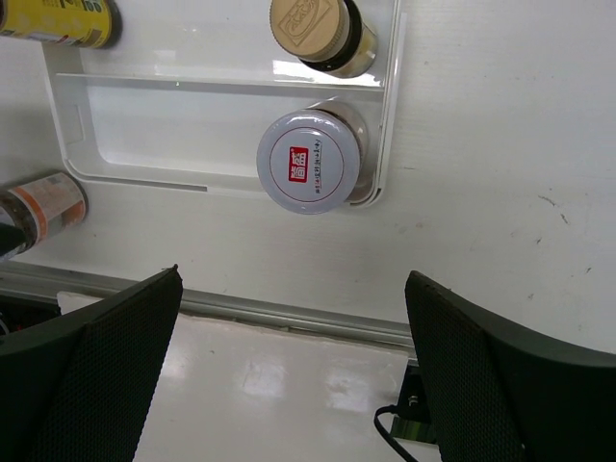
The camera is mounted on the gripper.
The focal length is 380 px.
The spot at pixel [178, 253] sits 0.393 meters from the camera.
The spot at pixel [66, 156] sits 0.320 meters from the camera.
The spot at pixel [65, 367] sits 0.079 meters from the camera.
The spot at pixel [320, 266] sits 0.368 meters from the camera.
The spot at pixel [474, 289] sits 0.348 meters from the camera.
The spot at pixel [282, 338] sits 0.408 meters from the camera.
